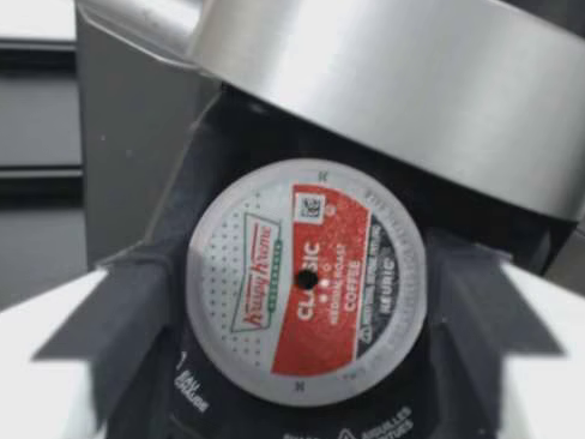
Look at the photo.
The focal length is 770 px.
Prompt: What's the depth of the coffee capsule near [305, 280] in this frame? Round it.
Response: About 12 cm

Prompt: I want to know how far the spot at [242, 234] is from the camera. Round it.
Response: About 12 cm

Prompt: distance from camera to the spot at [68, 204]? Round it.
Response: About 56 cm

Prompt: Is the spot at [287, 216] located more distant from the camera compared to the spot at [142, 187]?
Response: Nope

